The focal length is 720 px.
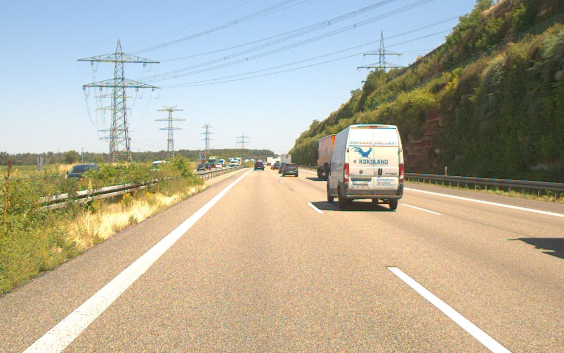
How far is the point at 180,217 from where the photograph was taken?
64.1 ft

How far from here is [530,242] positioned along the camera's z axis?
47.1ft

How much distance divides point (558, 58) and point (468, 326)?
3669cm

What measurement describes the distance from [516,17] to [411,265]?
57.3 meters

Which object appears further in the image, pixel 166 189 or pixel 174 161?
pixel 174 161

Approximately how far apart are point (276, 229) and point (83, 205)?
16.4 ft

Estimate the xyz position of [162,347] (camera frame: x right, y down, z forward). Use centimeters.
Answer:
(-97, 133, 588)

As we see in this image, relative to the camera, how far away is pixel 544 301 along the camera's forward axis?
26.7 ft

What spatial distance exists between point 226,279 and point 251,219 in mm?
9887

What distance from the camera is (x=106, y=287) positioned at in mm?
8669

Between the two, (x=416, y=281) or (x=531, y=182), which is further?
(x=531, y=182)

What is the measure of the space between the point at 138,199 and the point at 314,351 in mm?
19136

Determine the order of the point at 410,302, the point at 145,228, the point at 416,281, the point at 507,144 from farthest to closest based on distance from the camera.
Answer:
the point at 507,144 > the point at 145,228 > the point at 416,281 > the point at 410,302

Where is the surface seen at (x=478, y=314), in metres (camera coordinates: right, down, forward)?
(1.99, 1.33, 7.37)

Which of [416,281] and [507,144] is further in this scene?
[507,144]

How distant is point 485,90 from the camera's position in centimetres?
5342

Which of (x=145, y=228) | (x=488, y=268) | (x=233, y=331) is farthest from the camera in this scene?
(x=145, y=228)

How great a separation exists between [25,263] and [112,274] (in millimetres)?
1152

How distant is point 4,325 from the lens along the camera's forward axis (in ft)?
21.8

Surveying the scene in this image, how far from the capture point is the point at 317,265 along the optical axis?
423 inches

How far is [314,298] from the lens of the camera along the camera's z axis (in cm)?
808

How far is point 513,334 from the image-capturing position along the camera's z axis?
6514 millimetres

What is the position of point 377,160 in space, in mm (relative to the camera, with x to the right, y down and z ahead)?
(2999, -488, 22630)
